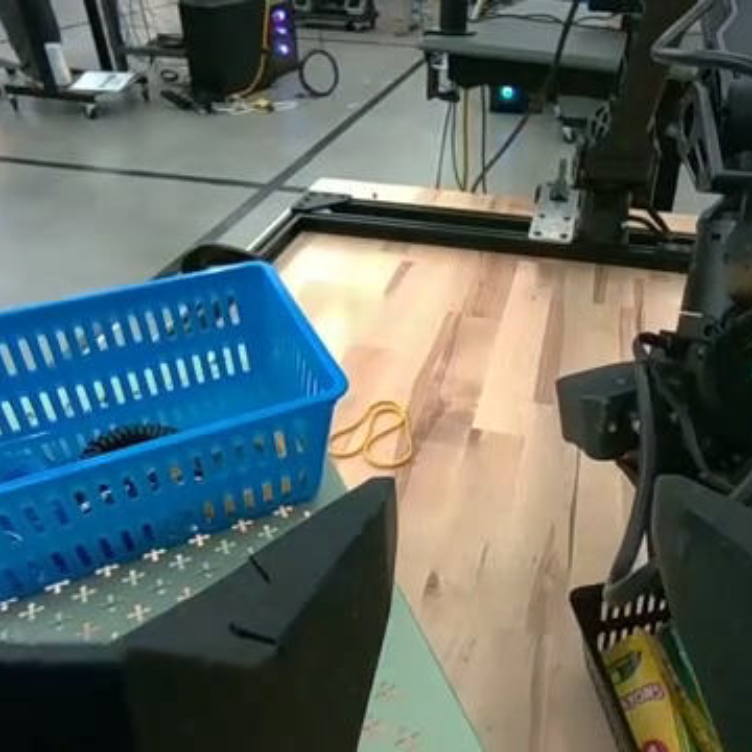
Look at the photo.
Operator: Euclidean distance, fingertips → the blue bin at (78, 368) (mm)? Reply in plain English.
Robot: Measured at the fingertips, my distance to the blue bin is 250 millimetres.
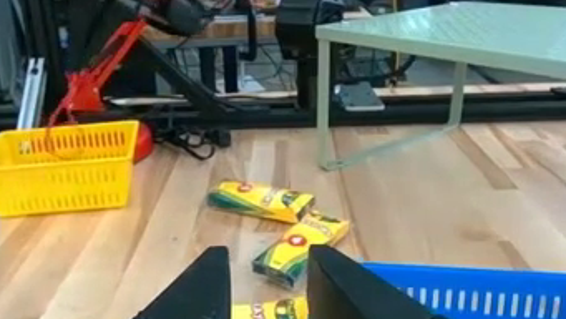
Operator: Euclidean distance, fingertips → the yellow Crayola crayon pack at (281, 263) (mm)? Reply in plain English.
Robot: Measured at the fingertips, my distance to the yellow Crayola crayon pack at (281, 263) is 289 millimetres.
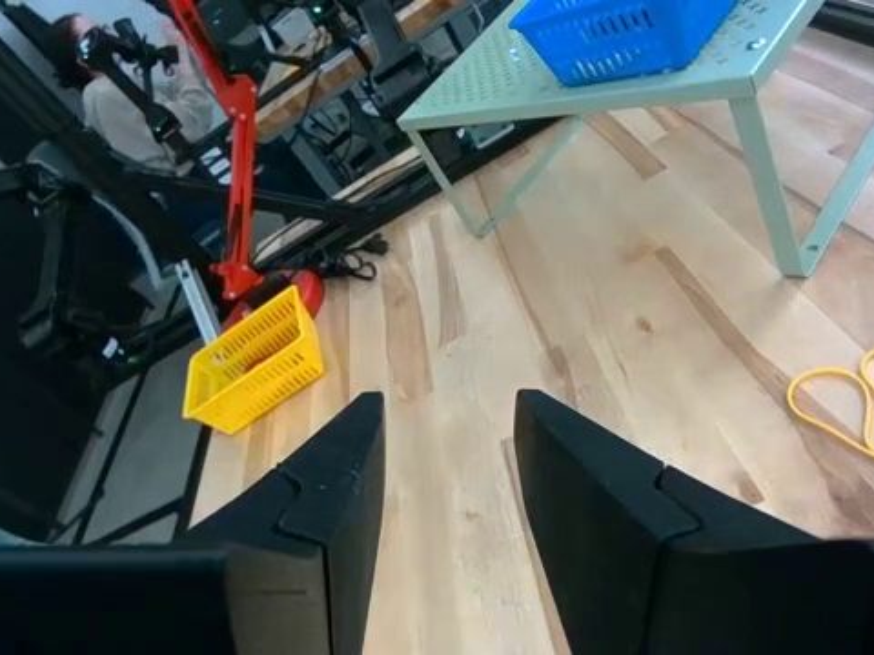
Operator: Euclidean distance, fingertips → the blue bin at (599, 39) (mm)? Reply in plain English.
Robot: Measured at the fingertips, my distance to the blue bin is 329 millimetres.
